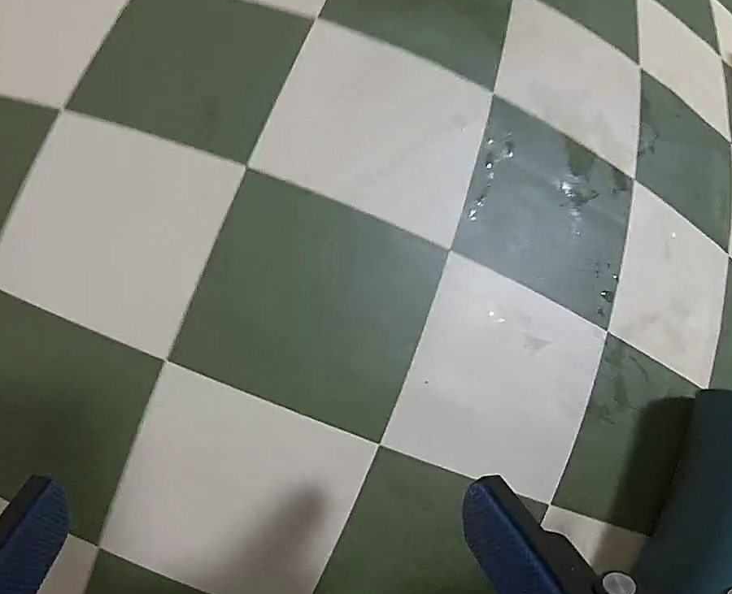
Prompt: What's the straight distance from the point at (316, 64) over to the point at (188, 411)? I need it in inches.
Response: 5.5 inches

Prompt: How far from the camera would you say the point at (75, 84) is? I need it in inches.
Response: 6.4 inches

Prompt: Where along the depth axis is the point at (316, 64), counting from the camera? I need it in inches.
Response: 7.2 inches

Prompt: For this image, determine the depth of the point at (626, 253). I need it in inches.
Response: 7.9 inches

Prompt: Does the point at (382, 41) fall at a range of less than 16 inches from the camera? Reply YES or NO.
Response: YES

